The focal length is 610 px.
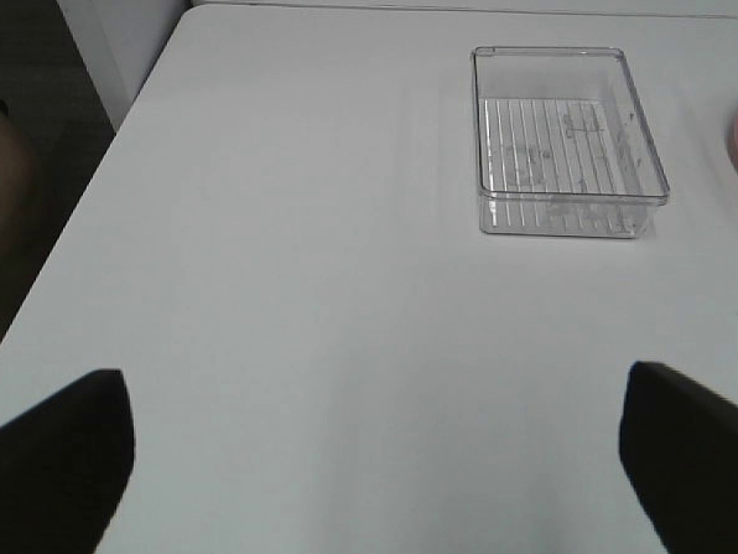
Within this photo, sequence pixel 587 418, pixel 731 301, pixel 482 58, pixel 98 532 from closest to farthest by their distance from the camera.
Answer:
pixel 98 532, pixel 587 418, pixel 731 301, pixel 482 58

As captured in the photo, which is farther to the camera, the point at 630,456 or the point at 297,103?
the point at 297,103

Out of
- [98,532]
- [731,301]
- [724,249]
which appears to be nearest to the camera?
[98,532]

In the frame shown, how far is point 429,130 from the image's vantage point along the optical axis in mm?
550

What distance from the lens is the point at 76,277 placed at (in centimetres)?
45.6

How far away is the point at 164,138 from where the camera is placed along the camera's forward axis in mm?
551

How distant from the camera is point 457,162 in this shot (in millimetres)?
523

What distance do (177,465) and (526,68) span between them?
44.3 cm

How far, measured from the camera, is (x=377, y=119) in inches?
22.09

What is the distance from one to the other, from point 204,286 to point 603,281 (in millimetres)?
289

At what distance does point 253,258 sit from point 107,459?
35.7cm

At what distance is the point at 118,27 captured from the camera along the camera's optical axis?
563 millimetres

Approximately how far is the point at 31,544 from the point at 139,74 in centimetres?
59.6

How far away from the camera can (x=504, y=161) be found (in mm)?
523

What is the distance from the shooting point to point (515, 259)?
45.8 centimetres

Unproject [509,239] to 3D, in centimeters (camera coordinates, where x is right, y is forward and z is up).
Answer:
(10.9, 47.0, 2.9)

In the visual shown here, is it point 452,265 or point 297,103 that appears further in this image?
point 297,103

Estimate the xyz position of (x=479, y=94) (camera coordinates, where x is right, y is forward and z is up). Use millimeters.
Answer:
(106, 577, 174)

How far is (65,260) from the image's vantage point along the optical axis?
465 mm

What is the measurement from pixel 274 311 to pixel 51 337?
150 mm

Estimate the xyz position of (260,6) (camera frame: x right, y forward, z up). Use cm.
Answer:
(-12.3, 68.6, 30.7)

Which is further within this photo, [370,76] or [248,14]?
[248,14]

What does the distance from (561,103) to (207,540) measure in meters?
0.467
